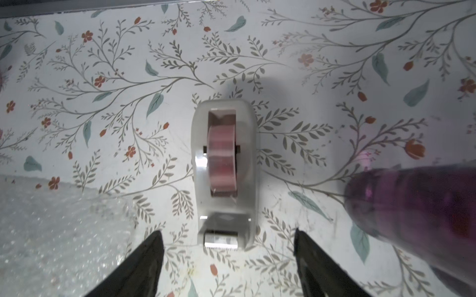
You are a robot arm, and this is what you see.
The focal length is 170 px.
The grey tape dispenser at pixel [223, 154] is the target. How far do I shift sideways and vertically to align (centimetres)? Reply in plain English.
To center the grey tape dispenser at pixel [223, 154] on the tool axis, the gripper moves 0.6 centimetres to the left and 2.9 centimetres up.
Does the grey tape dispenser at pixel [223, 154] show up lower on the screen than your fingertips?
No.
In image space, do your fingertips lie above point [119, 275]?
Yes.
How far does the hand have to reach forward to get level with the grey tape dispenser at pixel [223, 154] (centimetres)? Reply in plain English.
Projected onto the approach axis, the distance from the fingertips to the grey tape dispenser at pixel [223, 154] comes to 4.4 centimetres.
